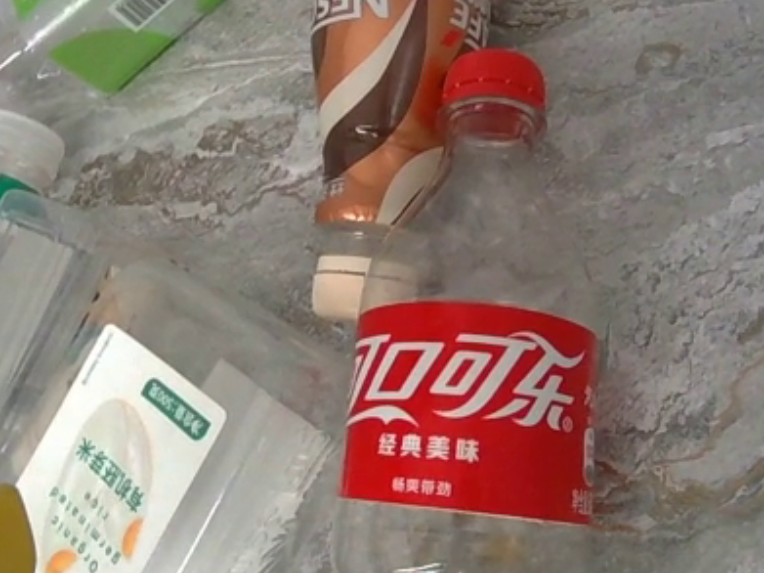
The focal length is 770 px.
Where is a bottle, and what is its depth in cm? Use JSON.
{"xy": [462, 527], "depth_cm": 17.4}
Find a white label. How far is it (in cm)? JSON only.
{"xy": [114, 464], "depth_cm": 21.7}
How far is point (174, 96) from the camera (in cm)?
34.5
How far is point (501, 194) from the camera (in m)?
0.209
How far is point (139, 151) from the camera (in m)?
0.341
